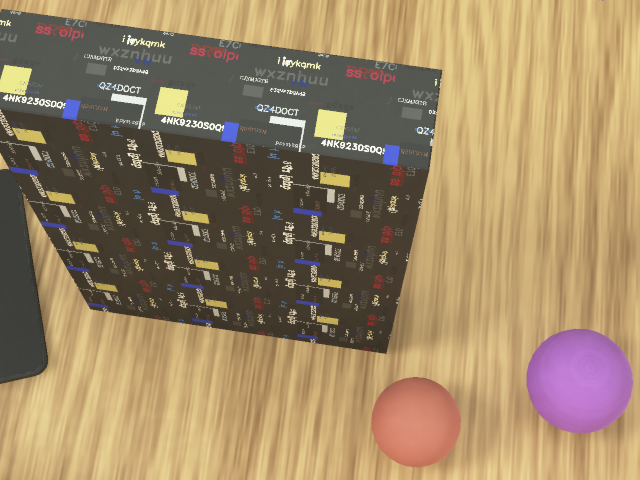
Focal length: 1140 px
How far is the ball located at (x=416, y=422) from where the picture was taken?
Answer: 69.7 centimetres
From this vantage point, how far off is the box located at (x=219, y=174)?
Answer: 53.5 centimetres
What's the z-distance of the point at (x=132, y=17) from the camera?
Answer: 86.6 centimetres
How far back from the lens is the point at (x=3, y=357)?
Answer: 75.9 centimetres
